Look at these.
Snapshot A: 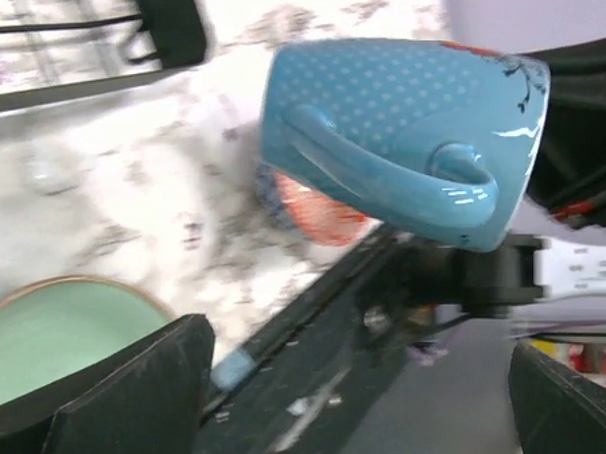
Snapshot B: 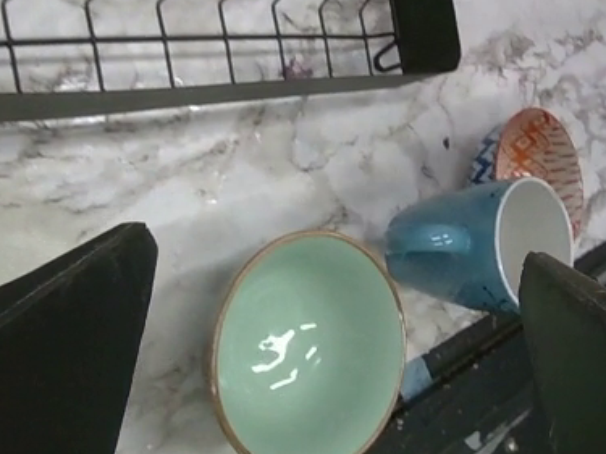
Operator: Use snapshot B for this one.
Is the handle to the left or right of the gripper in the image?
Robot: Right
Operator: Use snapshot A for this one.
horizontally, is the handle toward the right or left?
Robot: Right
